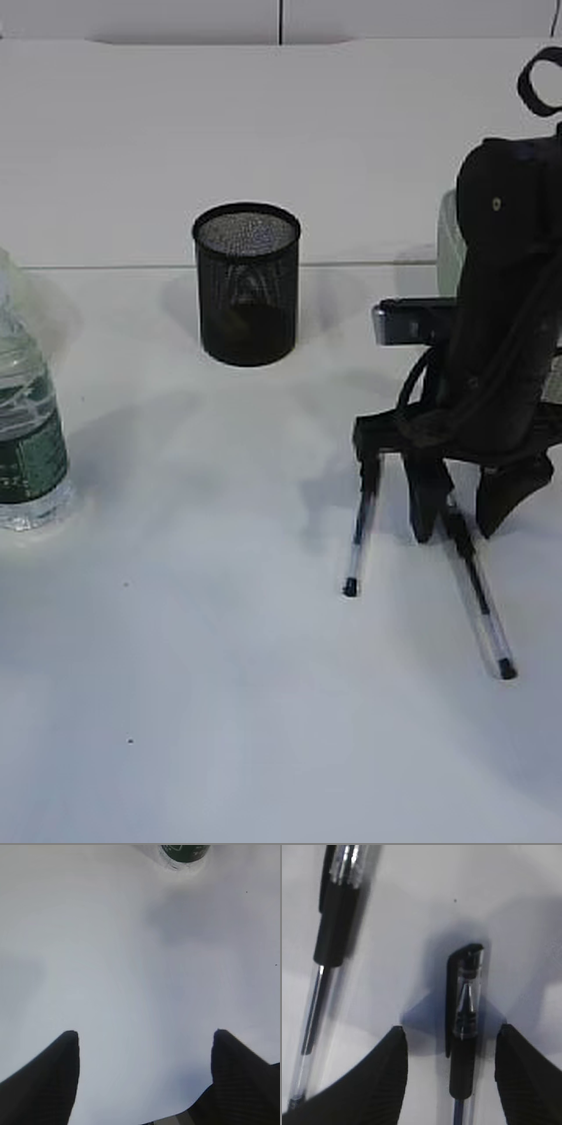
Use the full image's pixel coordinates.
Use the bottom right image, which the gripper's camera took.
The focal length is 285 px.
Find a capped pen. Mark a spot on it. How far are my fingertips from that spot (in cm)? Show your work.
Where the fingertips would meet: at (449, 1034), depth ≈ 12.1 cm
Capped pen: at (464, 1020), depth ≈ 11.0 cm
Forward = object depth − fingertip depth = 11.0 − 12.1 = -1.1 cm
Right of the fingertips ≈ 0.6 cm
Down from the fingertips ≈ -0.8 cm
Straight-line distance = √(forward² + right² + down²) = √((-1.1)² + 0.6² + (-0.8)²) = 1.5 cm
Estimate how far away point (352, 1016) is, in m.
0.12
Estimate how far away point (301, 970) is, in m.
0.12
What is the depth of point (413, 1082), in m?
0.13
